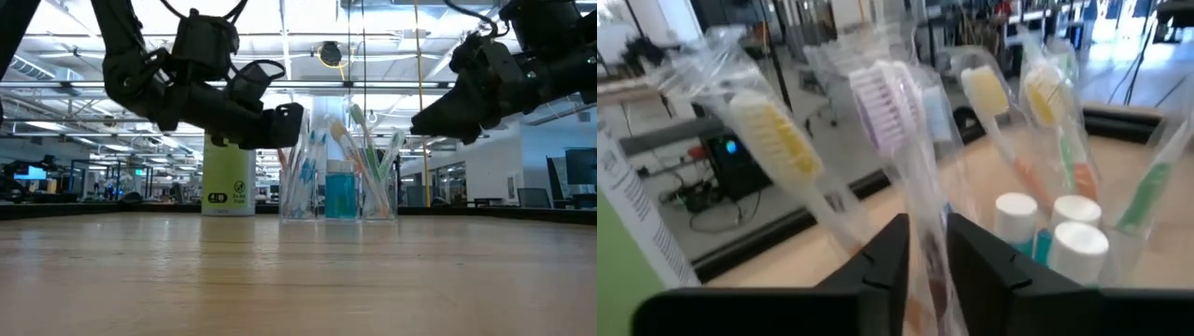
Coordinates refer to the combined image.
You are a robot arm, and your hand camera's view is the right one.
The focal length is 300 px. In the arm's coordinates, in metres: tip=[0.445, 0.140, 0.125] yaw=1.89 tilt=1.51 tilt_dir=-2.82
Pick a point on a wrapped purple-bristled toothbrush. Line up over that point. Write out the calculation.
Wrapped purple-bristled toothbrush: pixel (900, 131)
Where the gripper would land: (926, 227)
Gap right in the picture: about -0.007 m
Gap up in the picture: about 0.008 m
Picture right, in the arm's axes = (cos(yaw), sin(yaw)) = (cos(1.89), sin(1.89)) = (-0.314, 0.949)
Picture up, in the arm's axes = (-sin(yaw), cos(yaw)) = (-0.949, -0.314)
Move = gap right * picture right + gap up * picture up = -0.007 * (-0.314, 0.949) + 0.008 * (-0.949, -0.314) = (-0.005, -0.009) m
Target = tip + move = (0.445, 0.140) + (-0.005, -0.009) = (0.440, 0.131) m
Distance to move = sqrt((-0.005)^2 + (-0.009)^2) = 0.010 m
Lined up before the move (within 0.02 m)? 0.010 < 0.02, so yes
